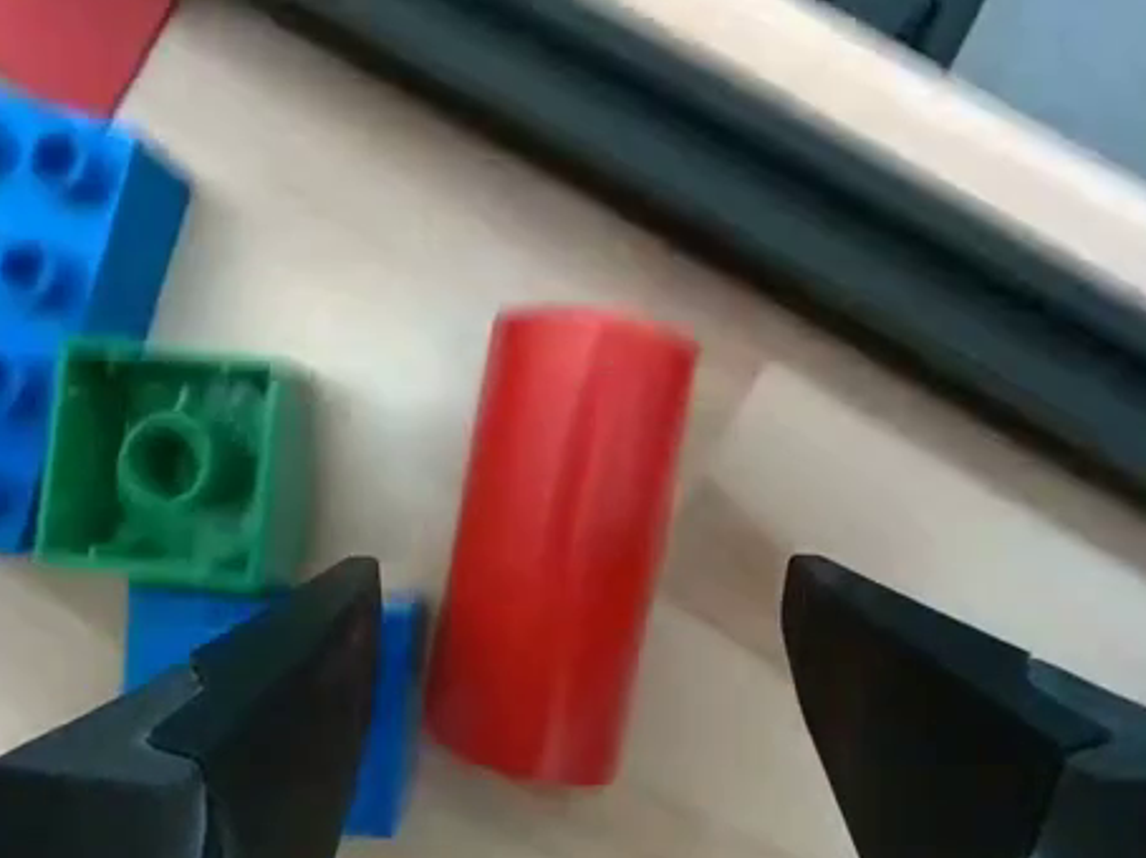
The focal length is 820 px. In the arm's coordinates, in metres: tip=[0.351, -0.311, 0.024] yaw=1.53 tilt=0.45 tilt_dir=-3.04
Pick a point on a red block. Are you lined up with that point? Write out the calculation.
Red block: pixel (559, 538)
Going straight down, the gripper lands at: (583, 593)
Offset right in the picture ≈ -0.002 m
Offset up in the picture ≈ 0.007 m
Picture right, in the arm's axes = (cos(yaw), sin(yaw)) = (cos(1.53), sin(1.53)) = (0.041, 0.999)
Picture up, in the arm's axes = (-sin(yaw), cos(yaw)) = (-0.999, 0.041)
Move = offset right × picture right + offset up × picture up = -0.002 × (0.041, 0.999) + 0.007 × (-0.999, 0.041) = (-0.007, -0.002) m
Target = tip + move = (0.351, -0.311) + (-0.007, -0.002) = (0.344, -0.313) m
Distance to move = √((-0.007)² + (-0.002)²) = 0.007 m
Lined up (within 0.02 m)? 0.007 < 0.02, so yes
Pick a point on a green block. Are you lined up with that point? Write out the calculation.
Green block: pixel (165, 463)
Going straight down, the gripper lands at: (583, 593)
Offset right in the picture ≈ -0.059 m
Offset up in the picture ≈ 0.018 m
Picture right, in the arm's axes = (cos(yaw), sin(yaw)) = (cos(1.53), sin(1.53)) = (0.041, 0.999)
Picture up, in the arm's axes = (-sin(yaw), cos(yaw)) = (-0.999, 0.041)
Move = offset right × picture right + offset up × picture up = -0.059 × (0.041, 0.999) + 0.018 × (-0.999, 0.041) = (-0.020, -0.058) m
Target = tip + move = (0.351, -0.311) + (-0.020, -0.058) = (0.331, -0.369) m
Distance to move = √((-0.020)² + (-0.058)²) = 0.061 m
Lined up (within 0.02 m)? 0.061 ≥ 0.02, so no
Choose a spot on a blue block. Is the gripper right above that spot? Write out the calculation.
Blue block: pixel (3, 316)
Going straight down, the gripper lands at: (583, 593)
Offset right in the picture ≈ -0.082 m
Offset up in the picture ≈ 0.039 m
Picture right, in the arm's axes = (cos(yaw), sin(yaw)) = (cos(1.53), sin(1.53)) = (0.041, 0.999)
Picture up, in the arm's axes = (-sin(yaw), cos(yaw)) = (-0.999, 0.041)
Move = offset right × picture right + offset up × picture up = -0.082 × (0.041, 0.999) + 0.039 × (-0.999, 0.041) = (-0.042, -0.080) m
Target = tip + move = (0.351, -0.311) + (-0.042, -0.080) = (0.309, -0.391) m
Distance to move = √((-0.042)² + (-0.080)²) = 0.090 m
Lined up (within 0.02 m)? 0.090 ≥ 0.02, so no
